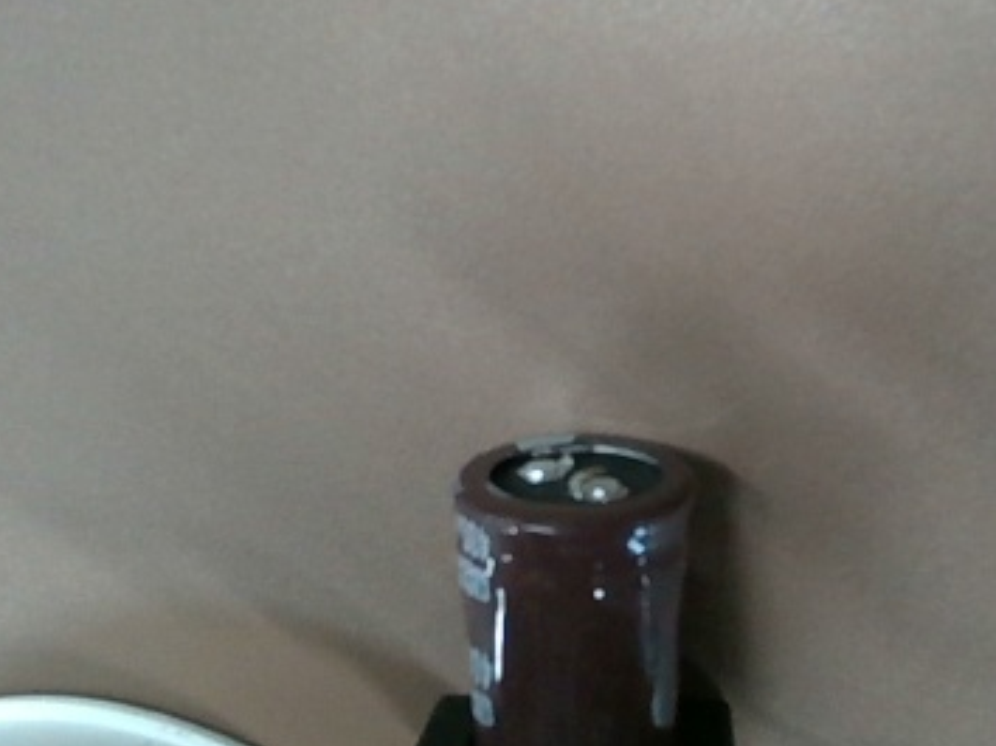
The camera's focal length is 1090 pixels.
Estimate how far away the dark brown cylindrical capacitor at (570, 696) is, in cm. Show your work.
Real size ≈ 2.5 cm
Edge pixels: (474, 696), (676, 696)
Apparent size = 676 - 474 = 202 px
Distance from the camera = focal length × real size / apparent size = 1090 × 2.5 / 202 = 13.5 cm
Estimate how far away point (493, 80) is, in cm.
13.9
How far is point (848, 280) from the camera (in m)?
0.136
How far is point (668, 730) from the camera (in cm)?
13.7
